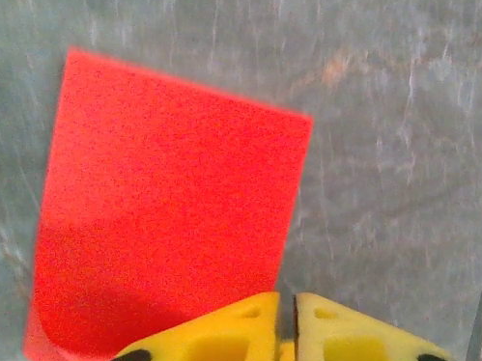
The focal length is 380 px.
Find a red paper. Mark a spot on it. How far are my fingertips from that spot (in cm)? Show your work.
Where the fingertips would meet: pixel (290, 314), depth ≈ 9.4 cm
Red paper: pixel (175, 173), depth ≈ 14.2 cm
Ahead = object depth - fingertip depth = 14.2 - 9.4 = 4.8 cm
Right of the fingertips ≈ -4.2 cm
Down from the fingertips ≈ -3.5 cm
Straight-line distance = √(ahead² + right² + down²) = √(4.8² + (-4.2)² + (-3.5)²) = 7.3 cm
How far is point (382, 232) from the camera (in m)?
0.226
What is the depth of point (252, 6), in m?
0.154
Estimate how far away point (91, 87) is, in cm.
12.2
